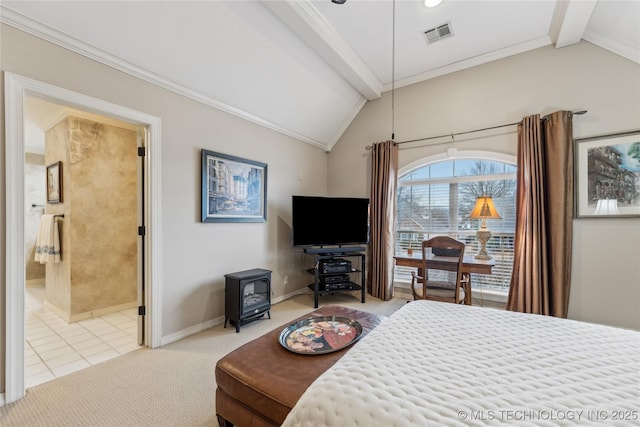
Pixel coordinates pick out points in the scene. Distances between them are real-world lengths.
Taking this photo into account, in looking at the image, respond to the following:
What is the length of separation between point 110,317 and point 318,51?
4.27m

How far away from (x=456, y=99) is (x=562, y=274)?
2.55 meters

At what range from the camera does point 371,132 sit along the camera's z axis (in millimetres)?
4500

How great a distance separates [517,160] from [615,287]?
1.67m

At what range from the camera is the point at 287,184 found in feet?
13.7

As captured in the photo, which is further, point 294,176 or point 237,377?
point 294,176

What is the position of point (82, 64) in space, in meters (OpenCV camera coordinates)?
(-1.91, -1.20, 2.14)

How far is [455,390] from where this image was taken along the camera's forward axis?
2.90 ft

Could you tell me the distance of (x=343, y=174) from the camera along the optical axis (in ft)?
15.8

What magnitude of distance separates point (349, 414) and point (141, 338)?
2.68 m

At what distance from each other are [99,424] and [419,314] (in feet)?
6.74

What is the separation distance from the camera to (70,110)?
10.3 ft

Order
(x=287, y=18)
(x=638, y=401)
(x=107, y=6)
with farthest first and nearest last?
(x=287, y=18) > (x=107, y=6) > (x=638, y=401)

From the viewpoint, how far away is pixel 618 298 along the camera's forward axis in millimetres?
2822

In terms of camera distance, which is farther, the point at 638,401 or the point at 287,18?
the point at 287,18

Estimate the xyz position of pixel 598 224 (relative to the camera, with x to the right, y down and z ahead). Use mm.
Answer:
(3044, 120, 2916)

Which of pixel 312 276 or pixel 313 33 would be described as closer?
pixel 313 33

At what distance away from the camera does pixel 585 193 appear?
2957 mm

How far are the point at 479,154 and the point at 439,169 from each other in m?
0.57

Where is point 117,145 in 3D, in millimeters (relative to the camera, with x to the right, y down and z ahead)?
(-2784, -935, 3668)

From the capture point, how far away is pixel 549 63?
10.5 feet

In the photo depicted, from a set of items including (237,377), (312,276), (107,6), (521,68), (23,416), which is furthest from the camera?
(312,276)

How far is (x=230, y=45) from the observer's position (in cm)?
271
